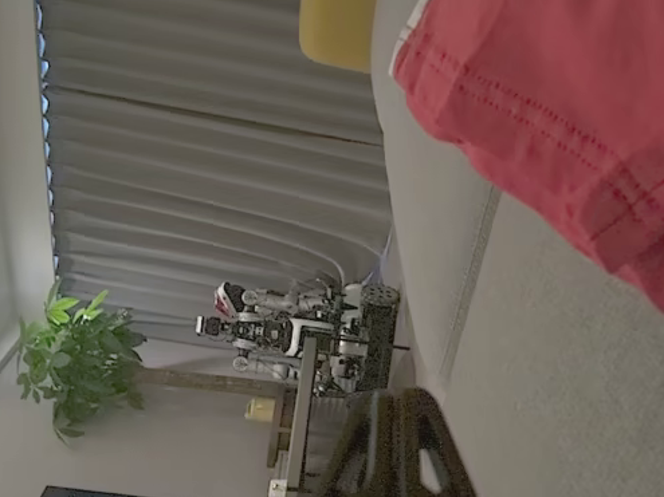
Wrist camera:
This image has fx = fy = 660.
Relative to the camera, the spot at pixel (x=598, y=47) sits at a depth of 6 inches.
The distance from the spot at pixel (x=109, y=343) to the spot at pixel (x=165, y=446) is 28 inches.
From where the picture was taken, the spot at pixel (x=441, y=260) is about 29 inches away.
The picture puts the spot at pixel (x=165, y=446) at a depth of 133 inches.
The picture puts the spot at pixel (x=593, y=145) at a depth of 7 inches.
From the viewpoint of this photo, the spot at pixel (x=168, y=326) is 165 inches away.
Of the spot at pixel (x=109, y=343) and the spot at pixel (x=561, y=347), the camera is farther from the spot at pixel (x=109, y=343).
